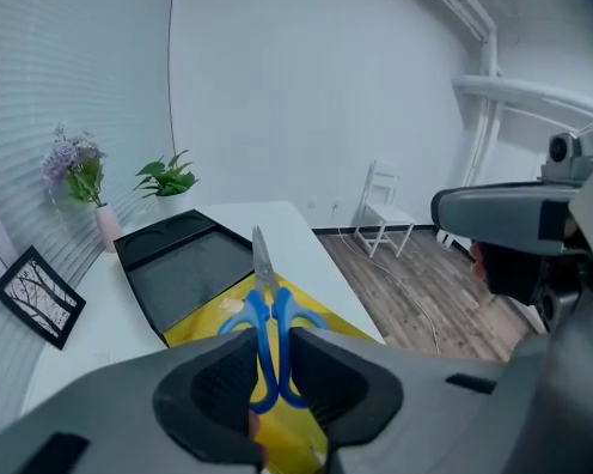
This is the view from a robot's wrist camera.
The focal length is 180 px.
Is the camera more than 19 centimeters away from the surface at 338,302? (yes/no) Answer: Yes.
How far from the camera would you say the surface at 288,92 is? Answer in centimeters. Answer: 115.1 centimeters.
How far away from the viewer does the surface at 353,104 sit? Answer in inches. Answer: 52.7 inches.
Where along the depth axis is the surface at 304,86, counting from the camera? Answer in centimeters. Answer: 115.9 centimeters.
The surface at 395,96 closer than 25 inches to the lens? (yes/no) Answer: No.
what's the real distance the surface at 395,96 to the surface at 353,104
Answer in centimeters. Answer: 47.9 centimeters.
